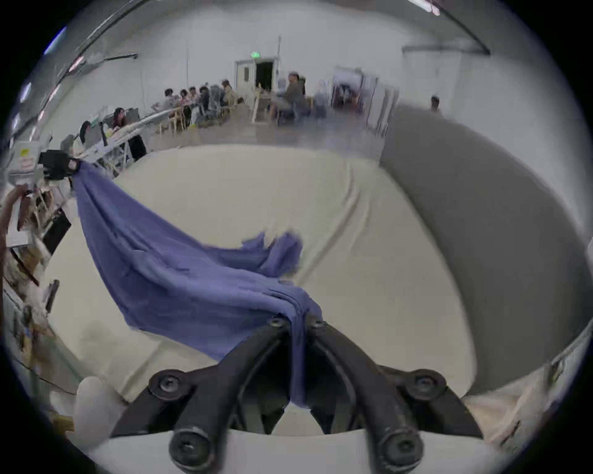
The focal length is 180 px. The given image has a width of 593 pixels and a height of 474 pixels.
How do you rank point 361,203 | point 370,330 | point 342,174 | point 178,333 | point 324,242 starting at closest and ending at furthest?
1. point 178,333
2. point 370,330
3. point 324,242
4. point 361,203
5. point 342,174

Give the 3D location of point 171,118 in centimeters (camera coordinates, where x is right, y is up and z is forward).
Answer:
(-333.3, 315.0, 317.4)

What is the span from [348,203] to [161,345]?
813 millimetres

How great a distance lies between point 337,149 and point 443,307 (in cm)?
315.4

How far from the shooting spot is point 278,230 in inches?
22.77

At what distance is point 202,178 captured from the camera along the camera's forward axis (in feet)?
2.552

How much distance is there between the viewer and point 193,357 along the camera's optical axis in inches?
11.24

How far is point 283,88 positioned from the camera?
15.217 feet

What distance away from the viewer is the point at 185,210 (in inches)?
23.66

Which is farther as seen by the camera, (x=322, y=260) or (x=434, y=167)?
(x=434, y=167)

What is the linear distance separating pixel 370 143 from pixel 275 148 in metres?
3.691

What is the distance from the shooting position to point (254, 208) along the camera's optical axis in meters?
0.643

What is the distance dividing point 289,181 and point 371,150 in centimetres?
342.9

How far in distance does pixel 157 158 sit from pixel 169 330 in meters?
1.347

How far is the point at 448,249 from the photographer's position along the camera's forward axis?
1.774 ft

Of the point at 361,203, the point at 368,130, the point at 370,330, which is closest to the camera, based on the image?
the point at 370,330

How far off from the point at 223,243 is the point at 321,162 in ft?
2.640

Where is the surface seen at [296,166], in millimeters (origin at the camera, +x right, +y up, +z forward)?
(-3, 398, 937)

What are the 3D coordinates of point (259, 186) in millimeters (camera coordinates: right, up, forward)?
(-166, 226, 753)

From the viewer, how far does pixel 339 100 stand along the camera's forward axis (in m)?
5.509

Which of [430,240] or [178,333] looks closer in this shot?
[178,333]

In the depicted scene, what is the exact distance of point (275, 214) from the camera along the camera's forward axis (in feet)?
2.067
